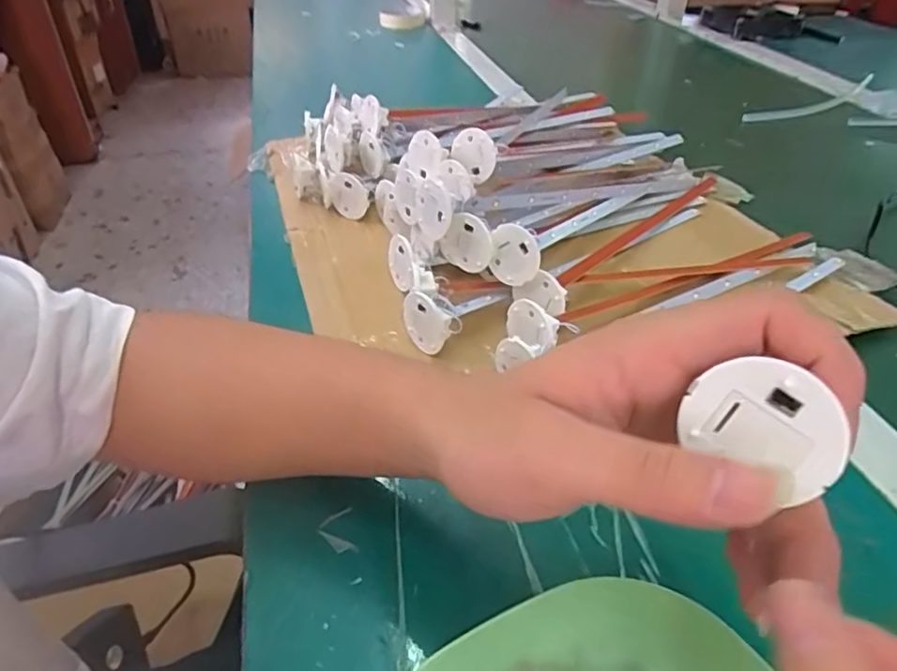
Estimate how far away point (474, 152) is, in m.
0.453
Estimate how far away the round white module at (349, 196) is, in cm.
52.2
